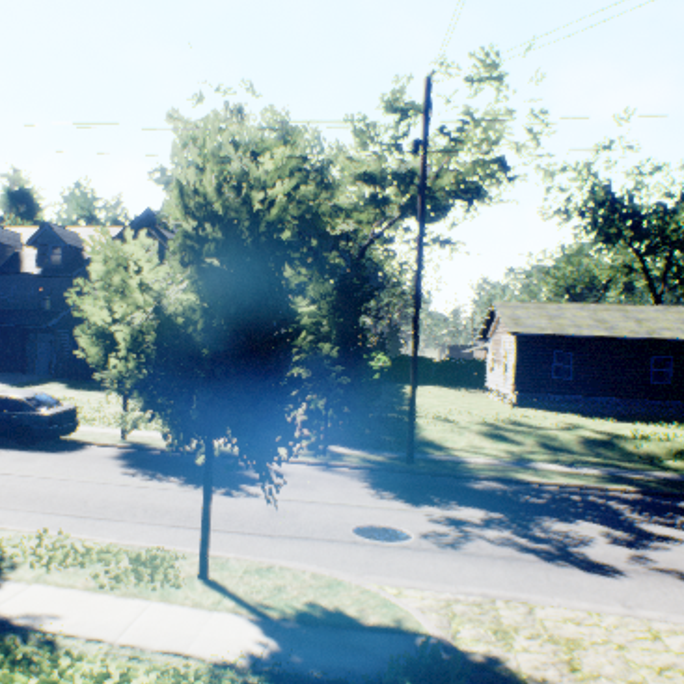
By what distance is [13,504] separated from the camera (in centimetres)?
1157

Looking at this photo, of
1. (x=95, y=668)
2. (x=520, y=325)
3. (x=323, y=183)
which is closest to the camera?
(x=95, y=668)

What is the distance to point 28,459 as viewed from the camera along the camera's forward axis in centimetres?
1594

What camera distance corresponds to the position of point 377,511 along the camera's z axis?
13351 mm

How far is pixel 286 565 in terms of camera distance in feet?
30.4

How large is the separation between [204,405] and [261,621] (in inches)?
116

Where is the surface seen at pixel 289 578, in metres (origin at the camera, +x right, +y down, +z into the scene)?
(-0.82, 3.51, 8.75)

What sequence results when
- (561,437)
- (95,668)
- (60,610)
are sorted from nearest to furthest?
(95,668) < (60,610) < (561,437)

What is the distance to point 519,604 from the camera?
880 centimetres

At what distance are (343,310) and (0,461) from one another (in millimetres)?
10815

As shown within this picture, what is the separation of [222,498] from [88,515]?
313 cm

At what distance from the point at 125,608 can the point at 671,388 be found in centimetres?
3505

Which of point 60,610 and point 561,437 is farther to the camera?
point 561,437

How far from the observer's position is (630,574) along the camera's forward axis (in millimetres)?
10615

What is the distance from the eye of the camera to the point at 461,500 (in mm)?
15099

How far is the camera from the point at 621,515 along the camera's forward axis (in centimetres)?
1488

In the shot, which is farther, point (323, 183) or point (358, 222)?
point (358, 222)

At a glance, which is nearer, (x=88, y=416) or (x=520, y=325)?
(x=88, y=416)

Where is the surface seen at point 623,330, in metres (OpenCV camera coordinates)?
(15.16, -0.59, 35.56)

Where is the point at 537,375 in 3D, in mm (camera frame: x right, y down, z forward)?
(10902, 1950, 36221)

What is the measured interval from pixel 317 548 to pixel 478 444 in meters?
14.8

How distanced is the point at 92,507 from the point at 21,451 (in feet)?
22.6

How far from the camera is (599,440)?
24988mm
